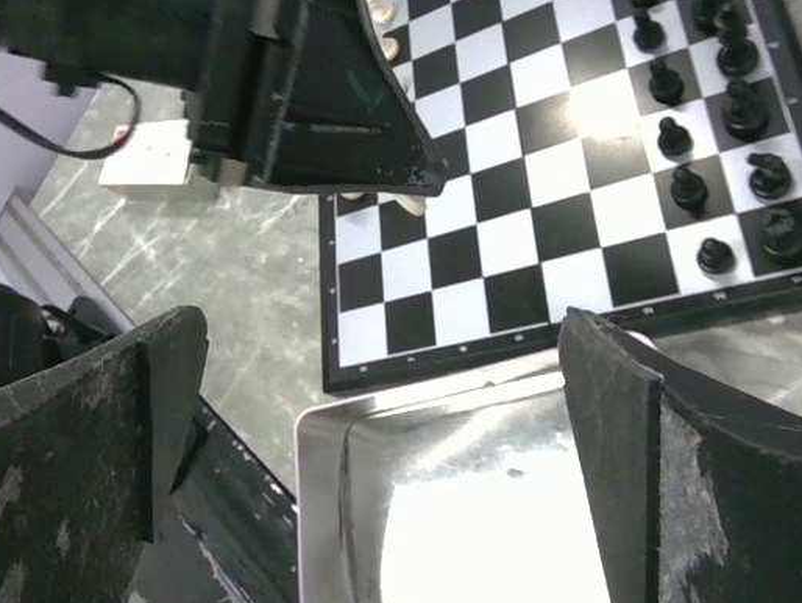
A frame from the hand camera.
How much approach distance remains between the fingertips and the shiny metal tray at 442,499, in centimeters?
It's 4.4 centimeters.
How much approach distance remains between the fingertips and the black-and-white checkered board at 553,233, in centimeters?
It's 14.9 centimeters.
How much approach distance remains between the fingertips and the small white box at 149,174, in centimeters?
It's 29.5 centimeters.
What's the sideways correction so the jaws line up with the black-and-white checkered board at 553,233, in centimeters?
Just about 8.1 centimeters to the right.
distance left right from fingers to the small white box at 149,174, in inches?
7.7 inches to the left, more or less.
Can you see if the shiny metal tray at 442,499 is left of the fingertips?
No.
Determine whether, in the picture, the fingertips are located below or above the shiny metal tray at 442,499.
In the picture, the fingertips are above the shiny metal tray at 442,499.
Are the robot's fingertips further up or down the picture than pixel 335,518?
The robot's fingertips are further up in the picture.
